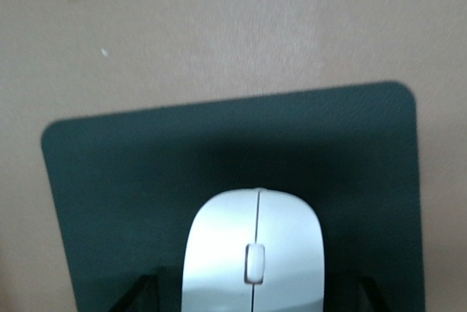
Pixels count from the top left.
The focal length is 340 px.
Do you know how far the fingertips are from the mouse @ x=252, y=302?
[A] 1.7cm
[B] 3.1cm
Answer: B
